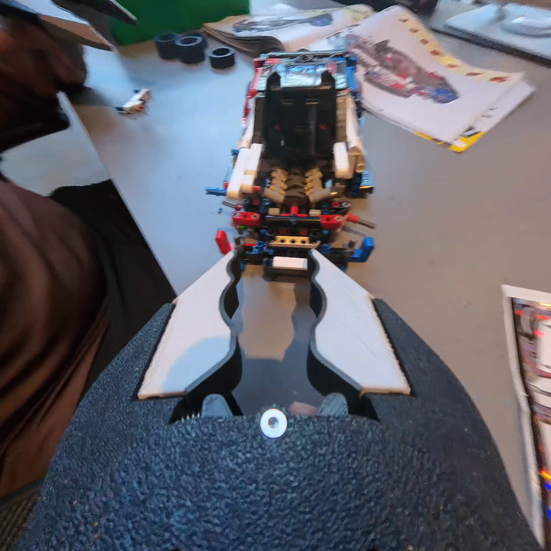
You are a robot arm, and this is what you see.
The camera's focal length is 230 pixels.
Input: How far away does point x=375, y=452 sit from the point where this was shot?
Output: 4.7 centimeters.
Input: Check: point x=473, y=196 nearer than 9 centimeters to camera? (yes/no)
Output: No.
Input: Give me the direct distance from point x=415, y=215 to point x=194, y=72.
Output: 40.5 centimeters.
